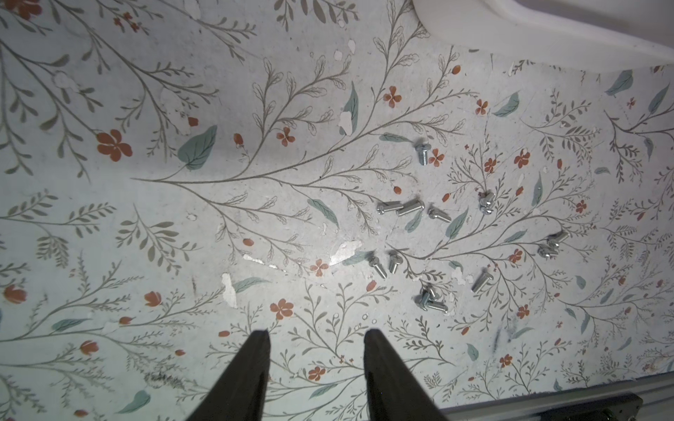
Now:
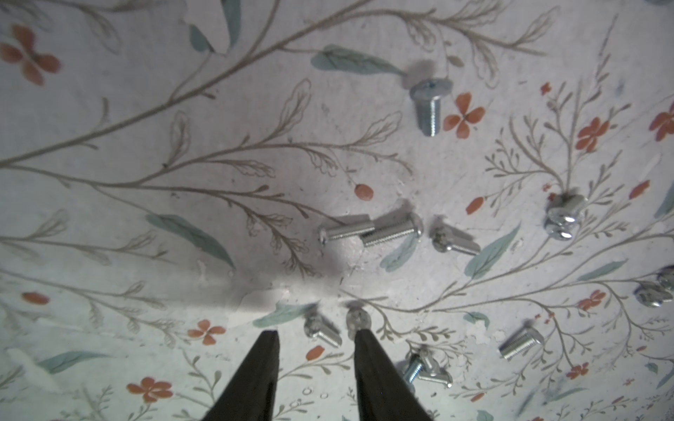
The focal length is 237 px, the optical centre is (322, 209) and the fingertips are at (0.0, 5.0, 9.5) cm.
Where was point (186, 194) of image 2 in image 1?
[325, 190]
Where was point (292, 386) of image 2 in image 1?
[357, 312]
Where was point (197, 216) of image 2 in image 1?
[328, 200]
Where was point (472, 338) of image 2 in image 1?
[455, 279]
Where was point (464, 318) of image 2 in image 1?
[449, 265]
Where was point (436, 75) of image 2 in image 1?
[424, 142]
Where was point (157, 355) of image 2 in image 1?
[291, 282]
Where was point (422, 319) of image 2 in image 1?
[427, 264]
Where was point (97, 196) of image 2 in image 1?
[291, 190]
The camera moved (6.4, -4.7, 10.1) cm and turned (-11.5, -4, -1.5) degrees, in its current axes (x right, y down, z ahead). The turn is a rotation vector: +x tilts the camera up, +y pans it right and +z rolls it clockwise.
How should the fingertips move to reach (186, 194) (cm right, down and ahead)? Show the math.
Same point in image 1: (325, 190)
Lens distortion: small
Corrected for the turn = (325, 190) rotated by (11.5, 4, 1.5) degrees = (343, 141)
Shift in x = 343 - 186 = 157 px
Pixels from centre = 343 - 322 = 21 px
Depth = (focal length * move right - pixels from centre * move ahead) / shift = (237 * 6.4 - 21 * 10.1) / 157 = (1516.8 - 212.1) / 157 = 1304.7 / 157 = 8.3 cm
Right of the camera = (x - centre x) * depth / focal length = (186 - 322) * 8.3 / 237 = -4.8 cm
Down from the camera = (y - centre y) * depth / focal length = (194 - 209) * 8.3 / 237 = -0.5 cm
From the fingertips = (right, down, depth) - fingertips = (-4.8, -0.5, 8.3) - (0.0, 5.0, 9.5) = (-4.8, -5.5, -1.2) cm
Would the fingertips close on that exact spot? no
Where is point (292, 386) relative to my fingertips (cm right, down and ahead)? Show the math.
Same point in image 1: (357, 312)
Lens distortion: small
Corrected for the turn = (357, 312) rotated by (11.5, 4, 1.5) degrees = (369, 261)
Shift in y = 261 - 386 = -125 px
Pixels from centre = 261 - 209 = 52 px
Depth = (focal length * move down - pixels from centre * move ahead) / shift = (237 * (-4.7) - 52 * 10.1) / (-125) = (-1113.9 - 525.2) / (-125) = -1639.1 / (-125) = 13.1 cm
Right of the camera ≈ -1.6 cm
Down from the camera ≈ 9.2 cm
From the fingertips = (right, down, depth) - fingertips = (-1.6, 9.2, 13.1) - (0.0, 5.0, 9.5) = (-1.6, 4.2, 3.6) cm
Would the fingertips close on that exact spot? no
